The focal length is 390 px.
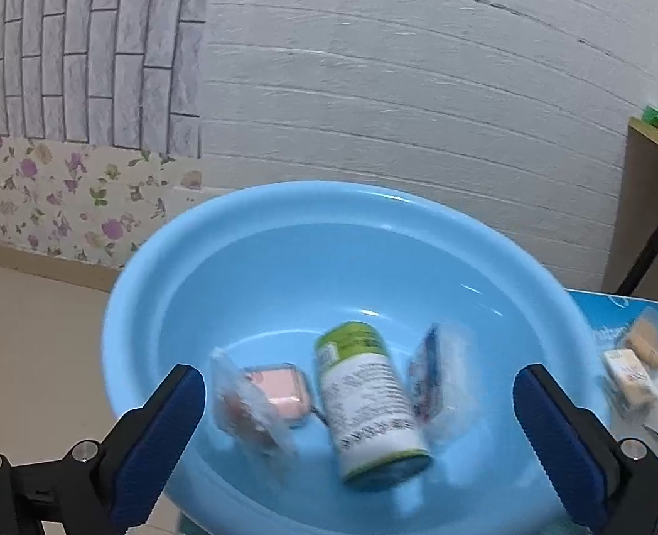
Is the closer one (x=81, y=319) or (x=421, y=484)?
(x=421, y=484)

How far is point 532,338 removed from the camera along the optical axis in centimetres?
21.4

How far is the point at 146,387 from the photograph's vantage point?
139 mm

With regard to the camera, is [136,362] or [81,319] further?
[81,319]

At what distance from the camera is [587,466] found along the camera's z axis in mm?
58

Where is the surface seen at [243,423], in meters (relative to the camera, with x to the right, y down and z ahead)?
(-0.041, 0.074, 0.169)

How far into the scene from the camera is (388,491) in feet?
0.62

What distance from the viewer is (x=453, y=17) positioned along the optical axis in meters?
0.55

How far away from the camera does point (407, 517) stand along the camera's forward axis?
0.18 meters

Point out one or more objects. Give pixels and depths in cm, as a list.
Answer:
- light blue basin (145, 309): 17.3 cm
- pink case (277, 392): 21.0 cm

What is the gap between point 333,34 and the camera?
59.3 cm

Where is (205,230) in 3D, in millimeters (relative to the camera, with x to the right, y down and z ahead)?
(-76, -22, 230)

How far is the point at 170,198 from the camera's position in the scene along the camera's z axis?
824 millimetres

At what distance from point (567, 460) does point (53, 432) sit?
1032 mm

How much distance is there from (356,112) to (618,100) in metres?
0.57

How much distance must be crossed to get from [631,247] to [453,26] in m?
0.75

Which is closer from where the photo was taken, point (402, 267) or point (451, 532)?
point (451, 532)

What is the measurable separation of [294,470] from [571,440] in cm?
16.6
